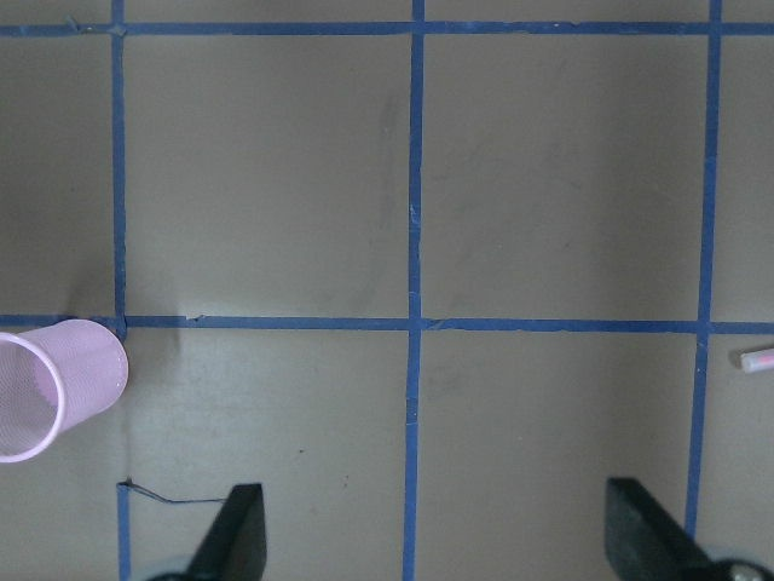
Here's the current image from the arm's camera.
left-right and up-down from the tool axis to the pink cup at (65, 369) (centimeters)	23.7 left, 2.3 down
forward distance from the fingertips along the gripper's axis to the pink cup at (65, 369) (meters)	0.228
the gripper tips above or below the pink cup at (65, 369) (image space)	below
